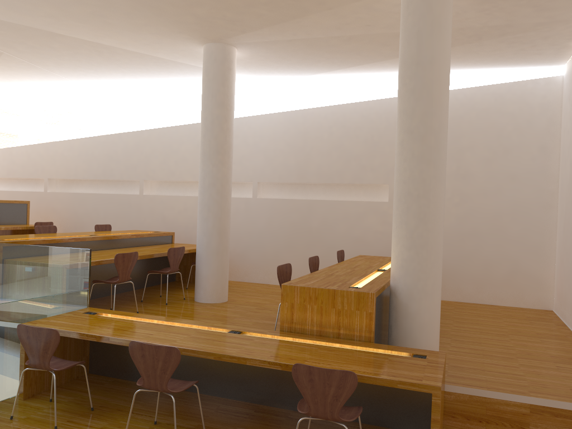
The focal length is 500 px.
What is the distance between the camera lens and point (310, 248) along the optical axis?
774cm

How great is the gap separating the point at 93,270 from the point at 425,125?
4.37 m

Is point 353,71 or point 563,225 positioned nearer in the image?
point 563,225

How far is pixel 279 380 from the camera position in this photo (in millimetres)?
3953

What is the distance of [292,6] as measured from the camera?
4.88 m

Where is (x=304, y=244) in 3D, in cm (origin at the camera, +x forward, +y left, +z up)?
(778, -29, -47)

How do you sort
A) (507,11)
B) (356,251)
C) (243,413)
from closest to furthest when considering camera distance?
(243,413)
(507,11)
(356,251)

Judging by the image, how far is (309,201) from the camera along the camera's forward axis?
7.75m

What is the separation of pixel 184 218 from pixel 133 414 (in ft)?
16.5

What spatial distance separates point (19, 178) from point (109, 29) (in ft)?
17.4

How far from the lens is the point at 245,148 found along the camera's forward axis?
8129 millimetres

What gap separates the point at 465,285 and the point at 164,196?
5.11m

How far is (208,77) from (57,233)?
9.35 feet

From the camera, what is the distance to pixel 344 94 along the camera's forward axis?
7687 mm

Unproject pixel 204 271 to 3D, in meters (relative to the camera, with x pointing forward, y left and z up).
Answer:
(6.23, 1.03, -0.71)

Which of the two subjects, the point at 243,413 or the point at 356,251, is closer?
the point at 243,413

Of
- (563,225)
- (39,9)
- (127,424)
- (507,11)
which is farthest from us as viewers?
(563,225)

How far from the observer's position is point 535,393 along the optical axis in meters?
3.44

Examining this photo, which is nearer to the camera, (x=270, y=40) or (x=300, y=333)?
(x=300, y=333)

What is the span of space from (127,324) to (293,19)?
3.46m

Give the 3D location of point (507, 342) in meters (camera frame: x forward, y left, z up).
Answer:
(4.81, -2.15, -1.24)

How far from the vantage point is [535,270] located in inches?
262

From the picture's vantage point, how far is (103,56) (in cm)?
725
